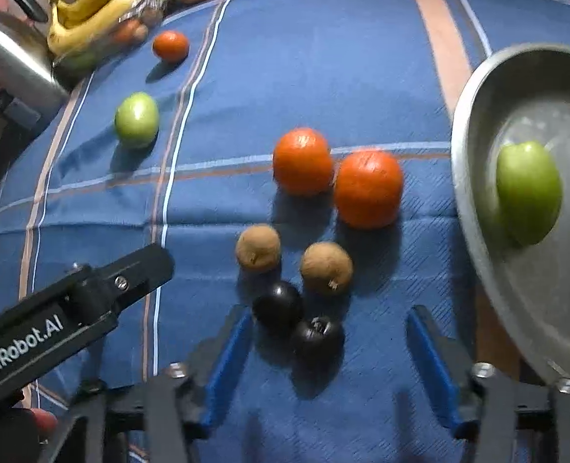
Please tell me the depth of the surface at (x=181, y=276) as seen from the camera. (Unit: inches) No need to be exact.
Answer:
7 inches
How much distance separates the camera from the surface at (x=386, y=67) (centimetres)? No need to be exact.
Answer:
18 centimetres
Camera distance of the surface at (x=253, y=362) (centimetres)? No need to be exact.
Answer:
16 centimetres
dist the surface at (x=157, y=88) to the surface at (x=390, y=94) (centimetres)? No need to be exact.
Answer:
21 centimetres
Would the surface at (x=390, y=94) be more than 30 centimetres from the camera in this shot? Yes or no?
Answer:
No
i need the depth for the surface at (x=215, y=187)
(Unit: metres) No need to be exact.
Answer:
0.20 metres
